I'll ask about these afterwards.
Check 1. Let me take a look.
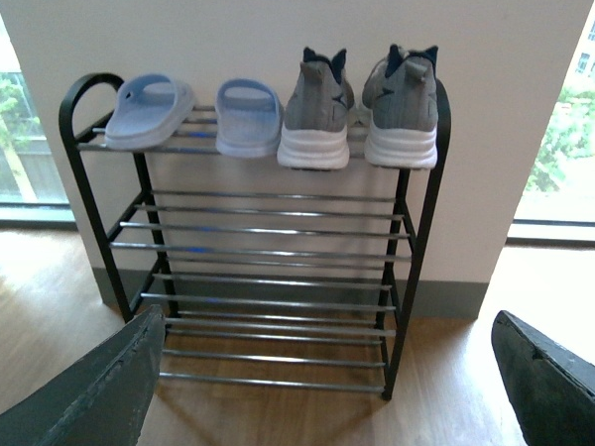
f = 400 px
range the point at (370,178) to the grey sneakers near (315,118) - 31.3 centimetres
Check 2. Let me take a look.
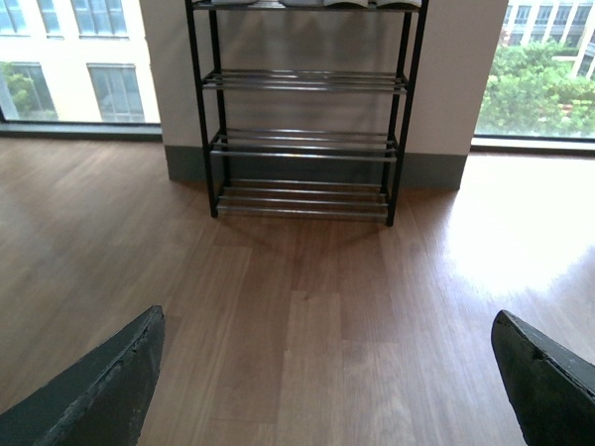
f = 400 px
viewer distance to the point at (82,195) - 122.6 centimetres
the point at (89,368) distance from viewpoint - 7.4 centimetres
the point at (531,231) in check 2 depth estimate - 106.6 centimetres
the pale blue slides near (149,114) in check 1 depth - 55.9 centimetres
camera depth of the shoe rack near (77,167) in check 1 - 57.8 centimetres
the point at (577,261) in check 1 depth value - 121.3 centimetres
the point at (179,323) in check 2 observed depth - 78.3 centimetres
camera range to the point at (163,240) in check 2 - 102.6 centimetres
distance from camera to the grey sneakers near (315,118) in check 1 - 47.4 centimetres
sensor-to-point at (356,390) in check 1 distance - 80.7 centimetres
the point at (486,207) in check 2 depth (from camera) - 117.6 centimetres
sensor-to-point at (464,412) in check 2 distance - 61.8 centimetres
